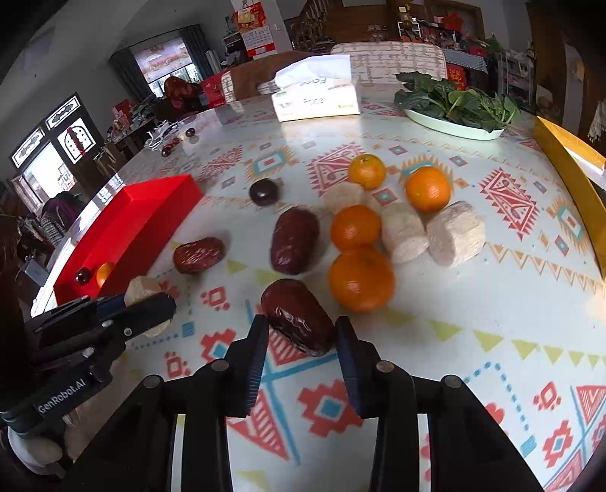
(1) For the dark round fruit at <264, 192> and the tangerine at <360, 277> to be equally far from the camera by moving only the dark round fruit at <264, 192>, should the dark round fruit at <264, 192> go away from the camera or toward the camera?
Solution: Toward the camera.
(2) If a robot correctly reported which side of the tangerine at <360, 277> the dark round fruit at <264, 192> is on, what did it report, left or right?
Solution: Left.
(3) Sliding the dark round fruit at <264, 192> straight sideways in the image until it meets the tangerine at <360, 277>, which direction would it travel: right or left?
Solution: Right.
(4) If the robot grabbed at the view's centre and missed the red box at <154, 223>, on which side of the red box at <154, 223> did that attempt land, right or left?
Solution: Right.
